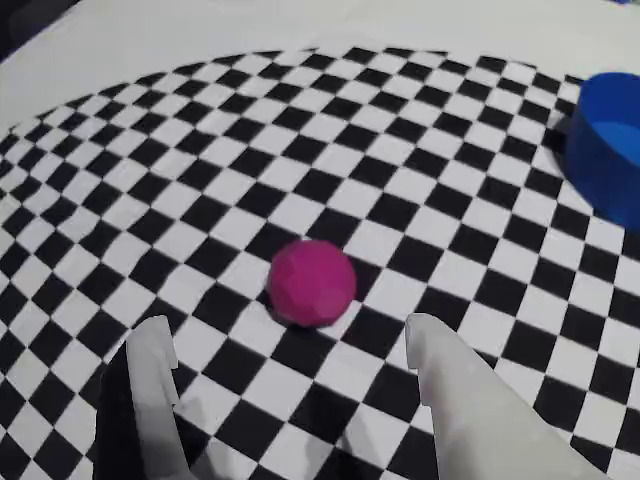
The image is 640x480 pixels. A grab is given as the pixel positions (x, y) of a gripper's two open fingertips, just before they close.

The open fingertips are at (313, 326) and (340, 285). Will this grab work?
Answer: No

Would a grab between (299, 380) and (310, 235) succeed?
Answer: Yes

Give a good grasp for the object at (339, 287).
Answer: [[245, 310], [384, 293]]

